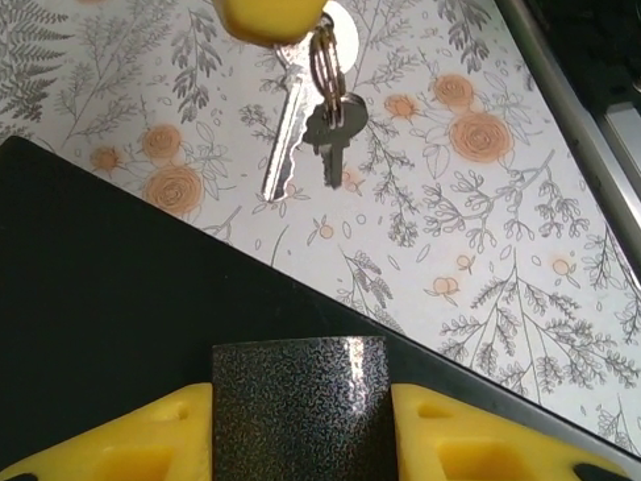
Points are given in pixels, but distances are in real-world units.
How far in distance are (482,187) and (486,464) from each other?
0.268 metres

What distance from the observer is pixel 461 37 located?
0.373 m

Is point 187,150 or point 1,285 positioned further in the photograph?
point 187,150

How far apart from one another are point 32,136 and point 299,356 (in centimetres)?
33.7

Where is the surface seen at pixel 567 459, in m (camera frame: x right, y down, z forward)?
(0.031, 0.028, 0.067)

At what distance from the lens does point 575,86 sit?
353 millimetres

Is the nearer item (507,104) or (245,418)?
(245,418)

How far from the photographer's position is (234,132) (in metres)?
0.343

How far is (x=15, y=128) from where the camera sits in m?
0.348

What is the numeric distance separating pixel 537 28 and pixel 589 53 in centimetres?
4.3

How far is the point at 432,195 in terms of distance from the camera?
0.320m

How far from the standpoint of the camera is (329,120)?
0.344 feet

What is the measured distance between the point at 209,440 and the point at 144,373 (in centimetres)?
3.0

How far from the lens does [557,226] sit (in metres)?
0.310

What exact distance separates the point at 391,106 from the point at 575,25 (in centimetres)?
14.5

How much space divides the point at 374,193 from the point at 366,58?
0.111 metres

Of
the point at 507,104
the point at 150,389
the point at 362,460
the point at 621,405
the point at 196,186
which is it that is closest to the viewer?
the point at 362,460

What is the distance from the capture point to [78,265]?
0.116 metres

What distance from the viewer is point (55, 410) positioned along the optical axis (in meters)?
0.101

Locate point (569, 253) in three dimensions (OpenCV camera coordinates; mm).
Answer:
(144, 7, 303)

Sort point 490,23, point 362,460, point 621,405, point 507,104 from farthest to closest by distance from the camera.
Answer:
point 490,23
point 507,104
point 621,405
point 362,460

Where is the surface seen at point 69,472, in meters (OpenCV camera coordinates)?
(-0.033, 0.031, 0.067)

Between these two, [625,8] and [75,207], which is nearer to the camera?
[75,207]
